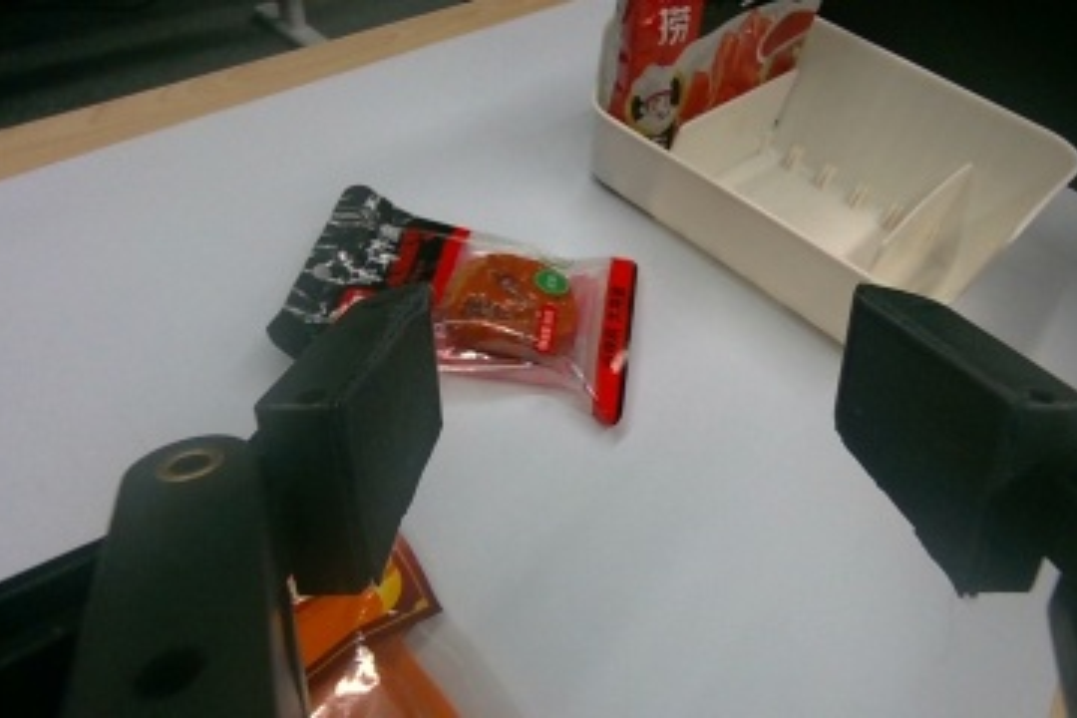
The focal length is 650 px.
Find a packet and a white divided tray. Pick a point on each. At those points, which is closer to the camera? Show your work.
Packet: pixel (531, 306), depth ~ 29.4 cm
White divided tray: pixel (857, 175), depth ~ 41.4 cm
Comparison: 29.4 < 41.4
Closer to the camera: packet
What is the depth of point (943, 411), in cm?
8.2
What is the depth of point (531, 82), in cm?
46.8
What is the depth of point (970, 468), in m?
0.08
